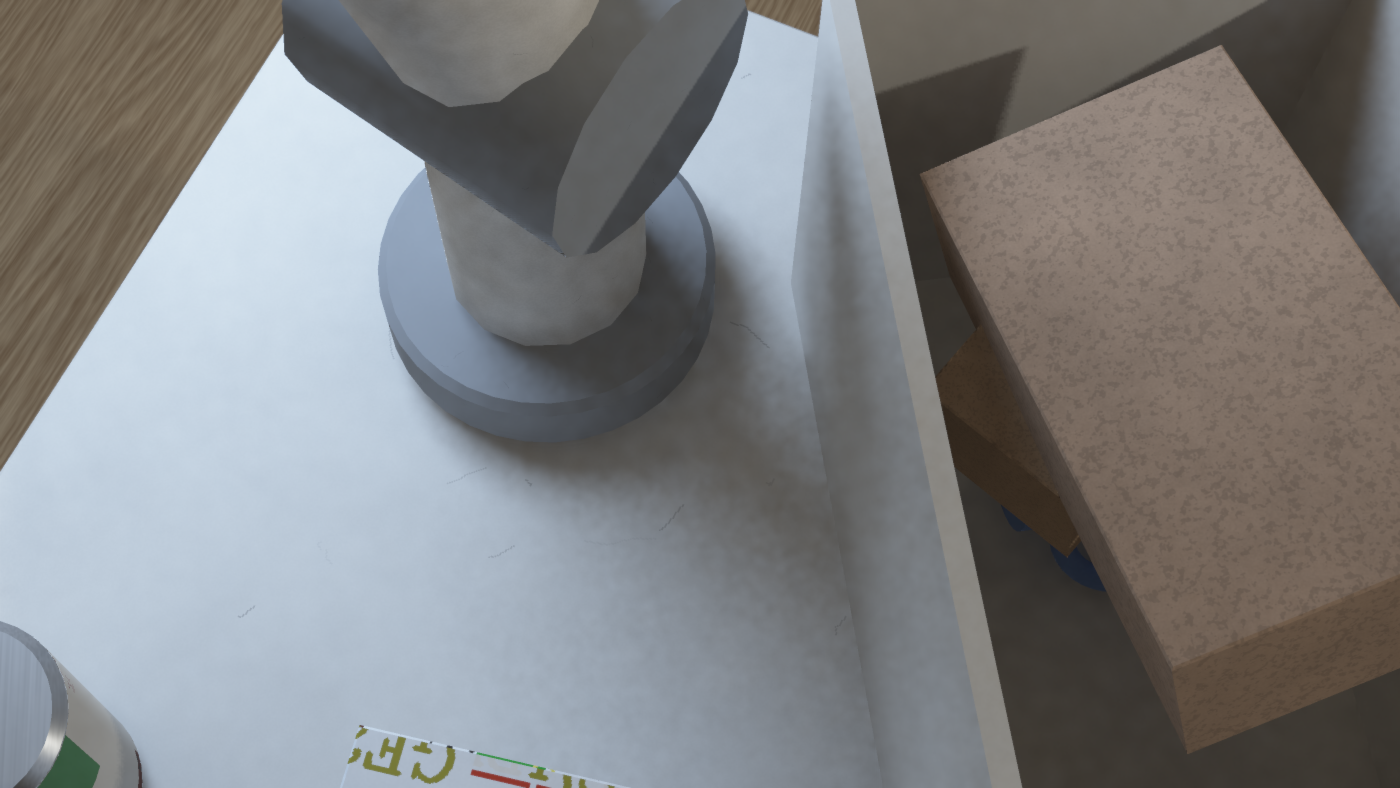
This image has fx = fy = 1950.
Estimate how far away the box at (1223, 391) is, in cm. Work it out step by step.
Actual size: about 20.5 cm
Endpoints: (1082, 105), (1367, 680)
Size in pixels = sqrt((1367 - 1082)^2 + (680 - 105)^2) = 642 px
Depth = focal length * actual size / size in pixels = 1950 * 20.5 / 642 = 62.3 cm
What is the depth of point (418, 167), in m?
0.876
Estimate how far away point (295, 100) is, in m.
0.890
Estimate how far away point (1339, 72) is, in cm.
71.5
